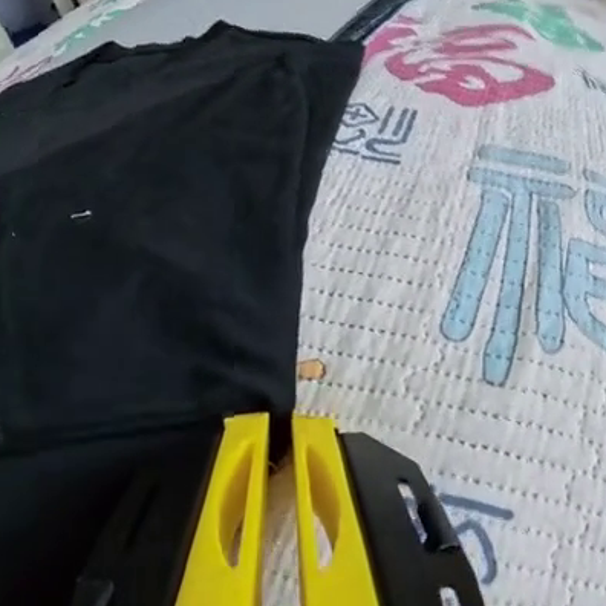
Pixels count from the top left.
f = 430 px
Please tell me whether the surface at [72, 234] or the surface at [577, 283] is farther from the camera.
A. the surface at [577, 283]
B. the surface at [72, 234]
B
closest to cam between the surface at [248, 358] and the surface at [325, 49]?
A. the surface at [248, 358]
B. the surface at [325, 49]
A
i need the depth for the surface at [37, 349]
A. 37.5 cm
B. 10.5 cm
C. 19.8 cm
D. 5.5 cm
A
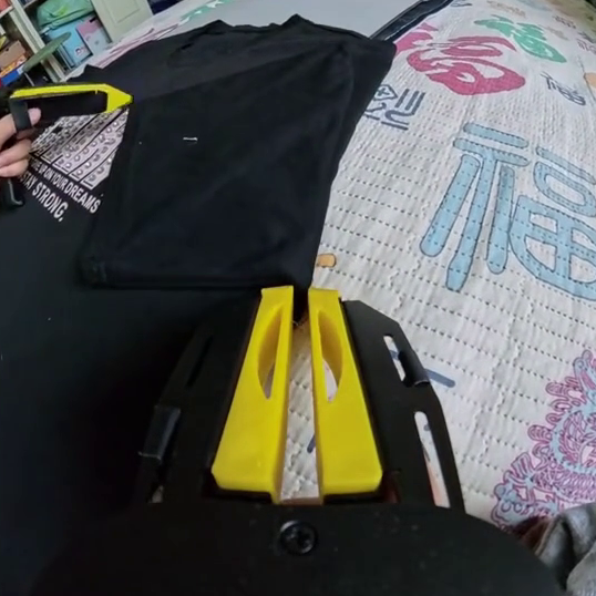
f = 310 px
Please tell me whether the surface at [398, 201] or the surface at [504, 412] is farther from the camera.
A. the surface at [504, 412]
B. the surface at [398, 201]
B
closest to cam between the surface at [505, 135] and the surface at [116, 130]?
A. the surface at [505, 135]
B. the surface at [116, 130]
A
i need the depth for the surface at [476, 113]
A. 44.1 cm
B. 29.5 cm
A
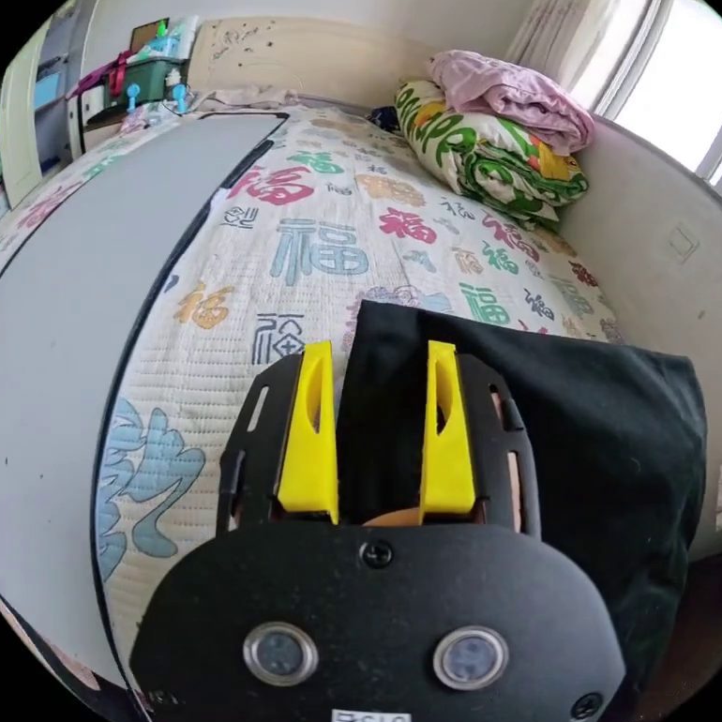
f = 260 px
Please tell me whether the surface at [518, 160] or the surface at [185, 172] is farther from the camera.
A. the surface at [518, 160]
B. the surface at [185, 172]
A
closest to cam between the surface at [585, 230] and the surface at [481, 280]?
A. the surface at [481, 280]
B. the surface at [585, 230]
A
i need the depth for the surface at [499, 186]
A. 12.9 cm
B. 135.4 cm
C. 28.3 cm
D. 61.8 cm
B
